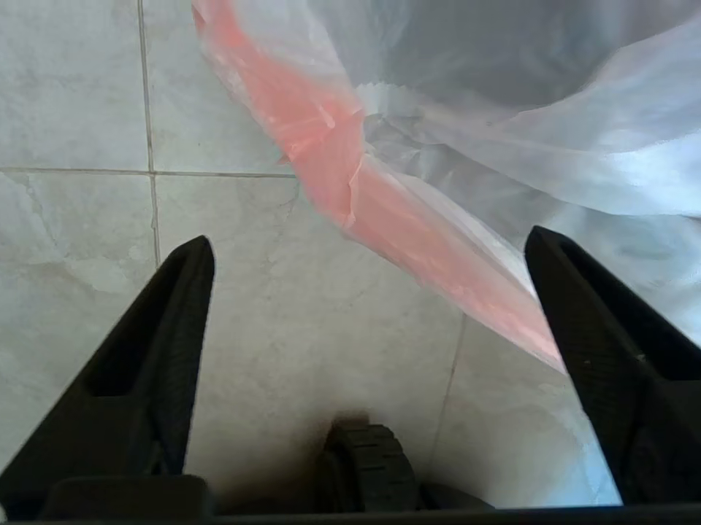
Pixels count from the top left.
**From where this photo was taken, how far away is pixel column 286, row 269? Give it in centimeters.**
44.8

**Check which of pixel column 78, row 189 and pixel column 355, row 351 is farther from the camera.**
pixel column 355, row 351

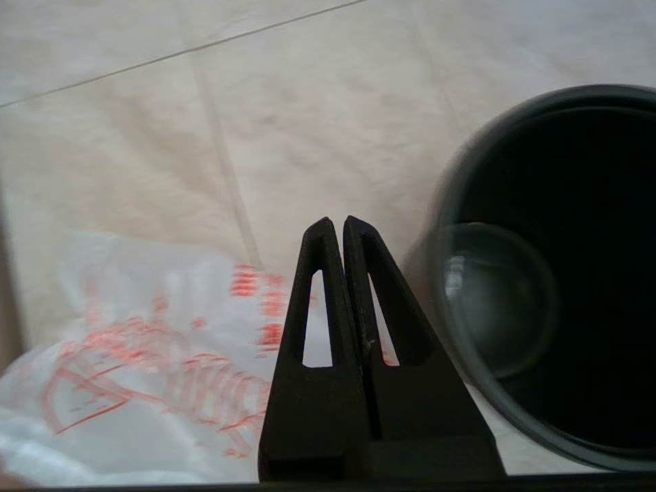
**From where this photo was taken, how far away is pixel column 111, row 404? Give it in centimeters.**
44.7

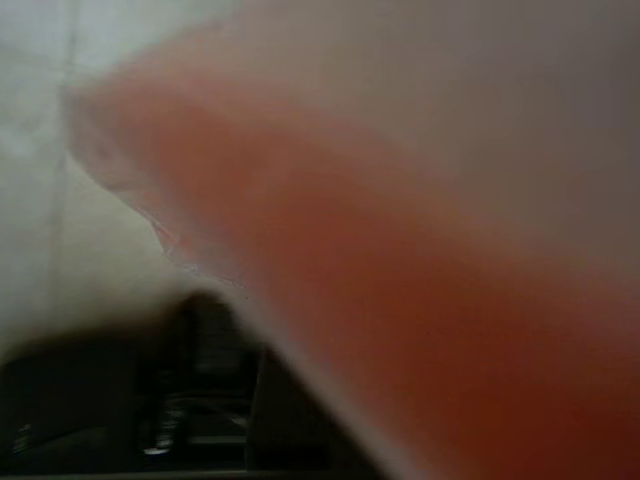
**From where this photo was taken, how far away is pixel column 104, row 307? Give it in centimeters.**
58.1

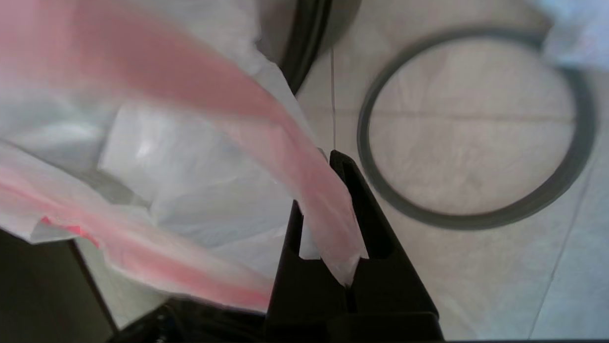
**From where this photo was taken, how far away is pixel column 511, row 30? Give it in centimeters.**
31.1

